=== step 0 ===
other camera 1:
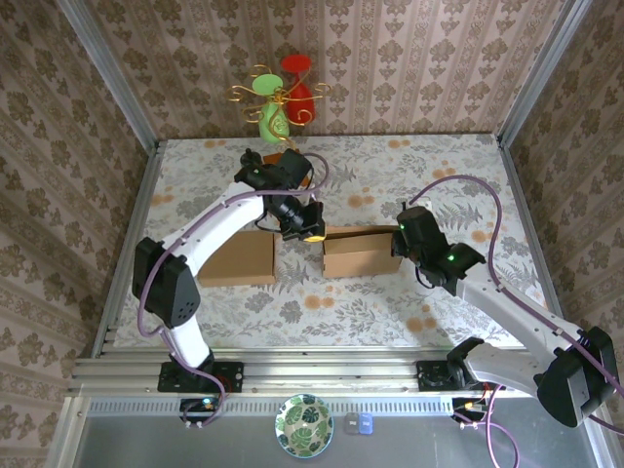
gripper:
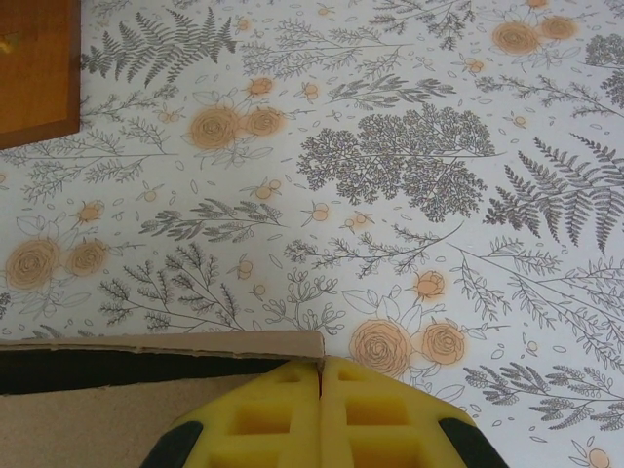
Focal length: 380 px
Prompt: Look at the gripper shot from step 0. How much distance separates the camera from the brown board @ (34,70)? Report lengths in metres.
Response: Approximately 0.332 m.

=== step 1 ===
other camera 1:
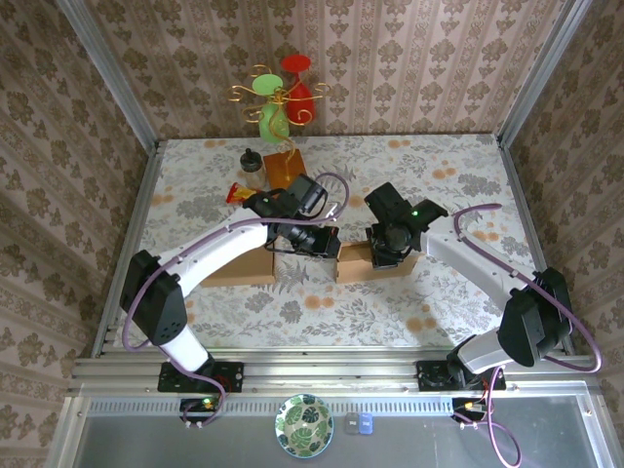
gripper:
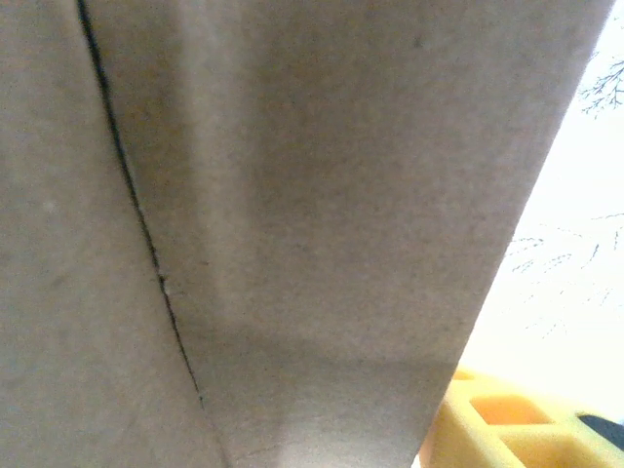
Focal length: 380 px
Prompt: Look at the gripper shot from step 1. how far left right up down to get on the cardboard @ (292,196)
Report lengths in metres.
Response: 0.004 m to the left / 0.057 m up.

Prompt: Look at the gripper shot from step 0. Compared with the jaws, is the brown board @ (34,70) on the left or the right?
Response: Left.

